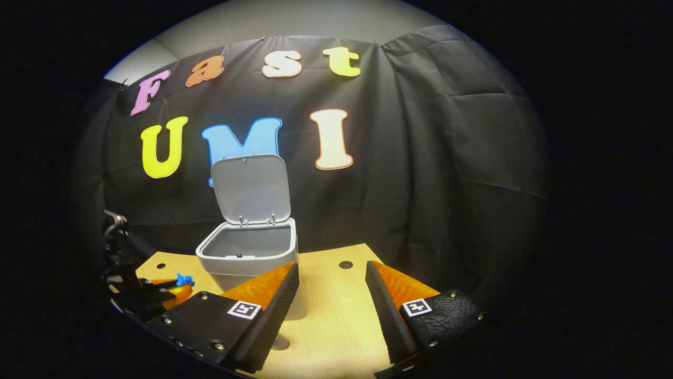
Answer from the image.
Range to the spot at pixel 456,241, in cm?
approximately 58.4 centimetres
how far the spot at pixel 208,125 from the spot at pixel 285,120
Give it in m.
approximately 0.353 metres
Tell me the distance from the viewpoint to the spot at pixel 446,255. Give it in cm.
approximately 62.5 centimetres
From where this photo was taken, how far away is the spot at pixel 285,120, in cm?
approximately 61.9 centimetres
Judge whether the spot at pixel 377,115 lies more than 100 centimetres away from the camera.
no
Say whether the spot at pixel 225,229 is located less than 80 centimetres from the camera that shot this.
yes
